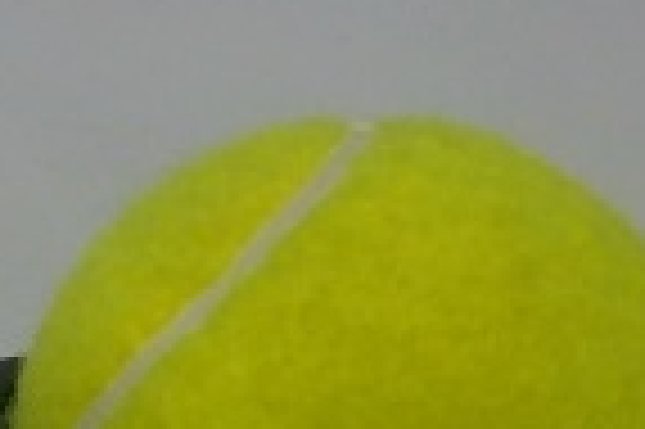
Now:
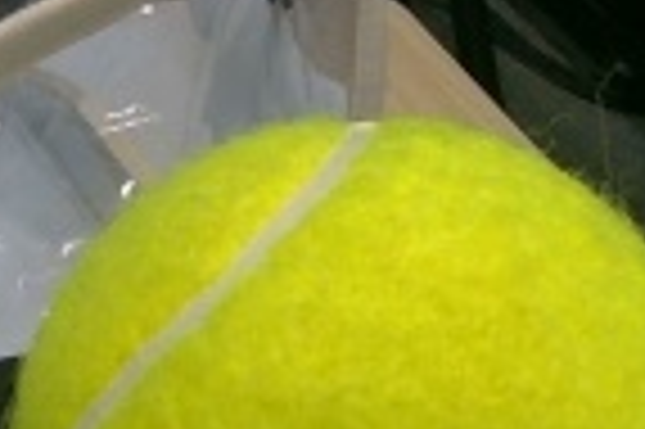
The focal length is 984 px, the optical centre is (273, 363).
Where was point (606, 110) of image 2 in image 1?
out of view
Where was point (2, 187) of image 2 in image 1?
out of view
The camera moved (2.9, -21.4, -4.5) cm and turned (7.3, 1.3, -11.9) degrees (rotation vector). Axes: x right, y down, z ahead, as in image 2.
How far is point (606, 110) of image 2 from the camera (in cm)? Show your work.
Match in image 1: out of view, so can't triangulate
Estimated depth ≈ 158.8 cm
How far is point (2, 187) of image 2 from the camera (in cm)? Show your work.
Match in image 1: out of view, so can't triangulate
Estimated depth ≈ 41.3 cm
